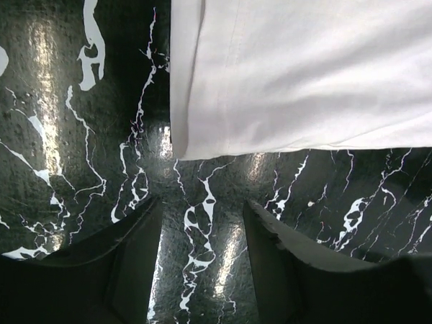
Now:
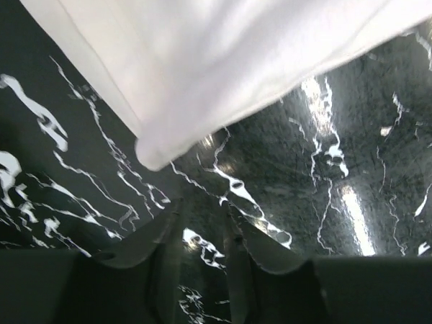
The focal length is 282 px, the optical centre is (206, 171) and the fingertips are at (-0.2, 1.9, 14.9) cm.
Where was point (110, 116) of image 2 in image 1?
[161, 89]
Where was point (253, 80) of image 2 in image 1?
[300, 134]
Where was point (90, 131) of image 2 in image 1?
[129, 89]
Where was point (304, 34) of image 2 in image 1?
[337, 125]
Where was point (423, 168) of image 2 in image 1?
[310, 235]
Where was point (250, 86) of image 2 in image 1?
[296, 137]
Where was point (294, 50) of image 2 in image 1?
[327, 130]
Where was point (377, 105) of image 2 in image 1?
[316, 186]
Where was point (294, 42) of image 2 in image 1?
[331, 126]
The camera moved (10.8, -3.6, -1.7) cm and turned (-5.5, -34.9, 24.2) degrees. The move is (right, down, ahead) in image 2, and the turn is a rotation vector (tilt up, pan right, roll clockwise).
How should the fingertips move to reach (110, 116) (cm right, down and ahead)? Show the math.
Same point in image 1: (161, 89)
Lens distortion: small
Corrected for the turn = (161, 89) rotated by (5.5, 34.9, -24.2) degrees = (297, 43)
Parallax in x = 297 - 110 = 187 px
Pixels from centre = 297 - 206 = 91 px
Depth = (focal length * move right - pixels from centre * move ahead) / parallax = (282 * 10.8 - 91 * (-1.7)) / 187 = (3045.6 - (-154.7)) / 187 = 3200.3 / 187 = 17.1 cm
Right of the camera = (x - centre x) * depth / focal length = (110 - 206) * 17.1 / 282 = -5.8 cm
Down from the camera = (y - centre y) * depth / focal length = (116 - 171) * 17.1 / 282 = -3.3 cm
Offset = (right, down, depth) - fingertips = (-5.8, -3.3, 17.1) - (-0.2, 1.9, 14.9) = (-5.6, -5.2, 2.2) cm
Would closing now pinch that exact spot? no
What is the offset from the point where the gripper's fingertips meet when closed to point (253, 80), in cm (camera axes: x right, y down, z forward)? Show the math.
Same point in image 1: (300, 134)
Lens distortion: small
Corrected for the turn = (300, 134) rotated by (5.5, 34.9, -24.2) degrees = (530, -29)
Parallax in x = 530 - 253 = 277 px
Pixels from centre = 530 - 206 = 324 px
Depth = (focal length * move right - pixels from centre * move ahead) / parallax = (282 * 10.8 - 324 * (-1.7)) / 277 = (3045.6 - (-550.8)) / 277 = 3596.4 / 277 = 13.0 cm
Right of the camera = (x - centre x) * depth / focal length = (253 - 206) * 13.0 / 282 = 2.2 cm
Down from the camera = (y - centre y) * depth / focal length = (80 - 171) * 13.0 / 282 = -4.2 cm
Offset = (right, down, depth) - fingertips = (2.2, -4.2, 13.0) - (-0.2, 1.9, 14.9) = (2.4, -6.1, -1.9) cm
Would closing now pinch that exact spot? no
